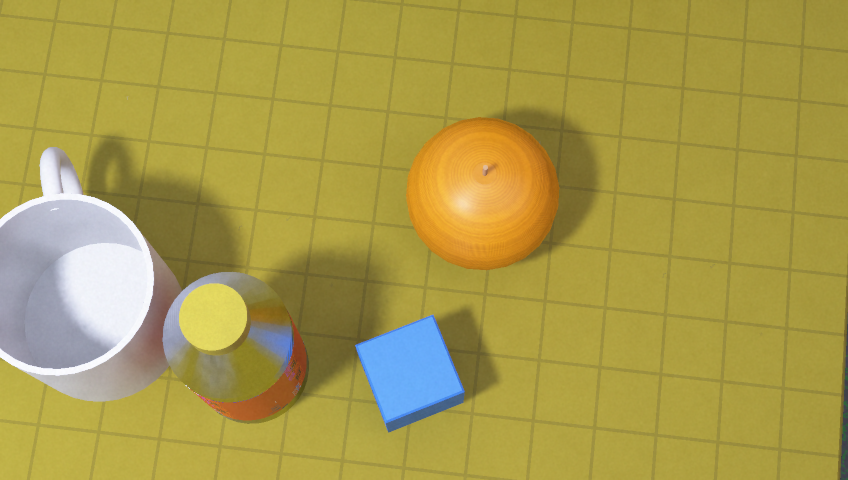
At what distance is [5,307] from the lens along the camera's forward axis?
72.8 cm

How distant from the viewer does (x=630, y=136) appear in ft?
2.59

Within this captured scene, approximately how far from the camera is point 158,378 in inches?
29.83

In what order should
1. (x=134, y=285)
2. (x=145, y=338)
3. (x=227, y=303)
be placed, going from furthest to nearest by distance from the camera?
(x=134, y=285)
(x=145, y=338)
(x=227, y=303)

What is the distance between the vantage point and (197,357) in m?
0.64

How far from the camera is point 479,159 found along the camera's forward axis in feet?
2.33

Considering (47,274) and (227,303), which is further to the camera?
(47,274)

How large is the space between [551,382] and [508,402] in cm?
2.5

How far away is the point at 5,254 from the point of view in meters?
0.71

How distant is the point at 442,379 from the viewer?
2.341ft

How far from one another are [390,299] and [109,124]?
7.32 inches

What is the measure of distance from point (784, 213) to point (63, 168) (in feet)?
1.27

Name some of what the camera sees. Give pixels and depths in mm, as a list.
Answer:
- bottle [236,347]: 631 mm
- mug [81,291]: 765 mm

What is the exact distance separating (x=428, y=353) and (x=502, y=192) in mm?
89

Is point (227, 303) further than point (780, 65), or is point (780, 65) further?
point (780, 65)

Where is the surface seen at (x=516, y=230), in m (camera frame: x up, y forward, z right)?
(0.005, 0.713, 0.046)

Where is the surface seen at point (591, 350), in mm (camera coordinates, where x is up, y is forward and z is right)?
(-59, 759, 89)

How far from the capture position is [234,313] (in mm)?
624
